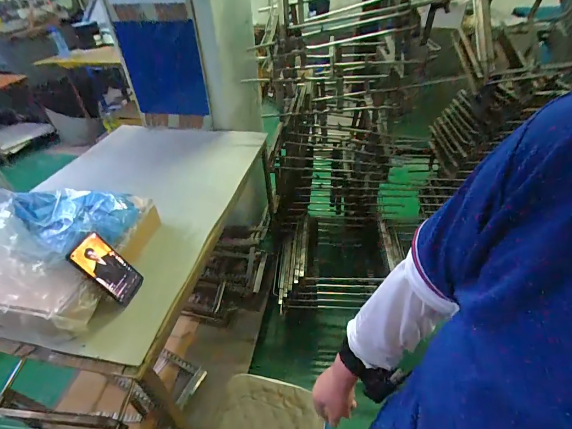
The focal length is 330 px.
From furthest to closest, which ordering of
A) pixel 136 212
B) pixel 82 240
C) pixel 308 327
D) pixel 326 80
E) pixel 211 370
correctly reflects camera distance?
pixel 326 80 > pixel 308 327 > pixel 211 370 > pixel 136 212 > pixel 82 240

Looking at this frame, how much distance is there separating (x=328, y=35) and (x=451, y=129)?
33.84 inches

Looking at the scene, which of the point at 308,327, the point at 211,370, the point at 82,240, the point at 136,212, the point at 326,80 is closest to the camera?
the point at 82,240

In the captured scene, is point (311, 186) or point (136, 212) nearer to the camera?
point (136, 212)

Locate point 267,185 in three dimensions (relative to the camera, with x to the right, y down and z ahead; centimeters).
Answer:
(-9.1, -13.8, 156.7)

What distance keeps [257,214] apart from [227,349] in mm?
657

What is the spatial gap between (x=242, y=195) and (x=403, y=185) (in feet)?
2.661

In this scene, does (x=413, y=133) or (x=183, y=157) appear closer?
(x=183, y=157)

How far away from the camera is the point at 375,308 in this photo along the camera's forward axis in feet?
1.490

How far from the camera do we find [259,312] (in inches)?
58.84

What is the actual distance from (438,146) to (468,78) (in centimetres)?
50.9

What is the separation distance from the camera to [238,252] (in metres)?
1.614

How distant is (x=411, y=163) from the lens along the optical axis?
5.793 feet

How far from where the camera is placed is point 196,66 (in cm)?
136.2

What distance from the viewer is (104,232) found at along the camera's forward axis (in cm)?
70.6

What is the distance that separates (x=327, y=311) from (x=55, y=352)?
1.013 meters

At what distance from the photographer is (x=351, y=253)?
5.865ft

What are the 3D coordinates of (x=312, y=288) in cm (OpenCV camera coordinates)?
(10.9, 30.8, 136.2)

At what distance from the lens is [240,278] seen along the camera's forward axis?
1555 millimetres

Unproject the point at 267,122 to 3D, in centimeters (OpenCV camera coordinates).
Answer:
(-8.9, -44.4, 158.6)

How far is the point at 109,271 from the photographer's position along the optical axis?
2.277 ft

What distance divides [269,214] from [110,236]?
1.053 m
